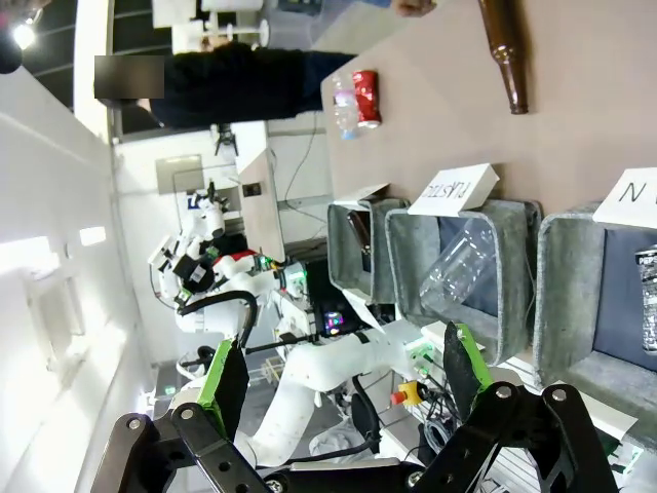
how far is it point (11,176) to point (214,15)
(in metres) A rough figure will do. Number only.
3.20
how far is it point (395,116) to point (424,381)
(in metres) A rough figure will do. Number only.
0.73
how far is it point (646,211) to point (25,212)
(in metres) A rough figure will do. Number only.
3.14
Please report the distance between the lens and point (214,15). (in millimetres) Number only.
3827
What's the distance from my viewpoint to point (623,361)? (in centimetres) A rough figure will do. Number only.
35
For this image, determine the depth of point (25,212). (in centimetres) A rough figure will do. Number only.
208
